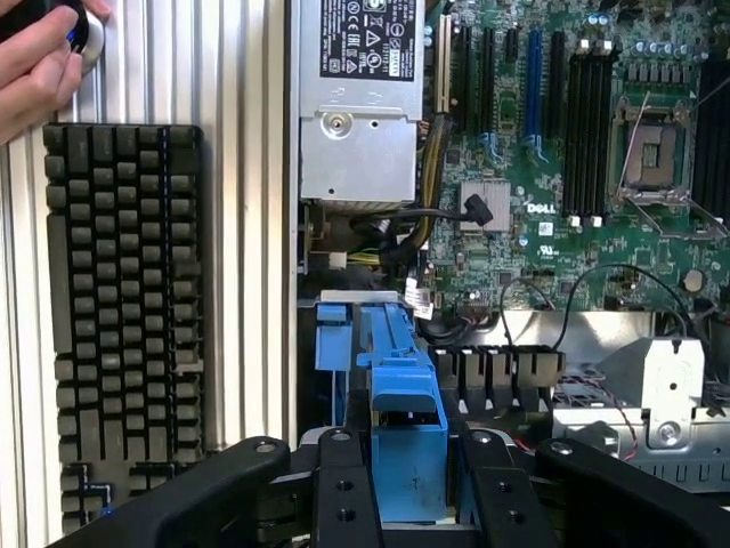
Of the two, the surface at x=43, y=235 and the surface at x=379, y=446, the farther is the surface at x=43, y=235.
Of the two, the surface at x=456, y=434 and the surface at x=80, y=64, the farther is the surface at x=80, y=64.
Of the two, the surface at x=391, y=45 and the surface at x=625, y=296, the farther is the surface at x=625, y=296.
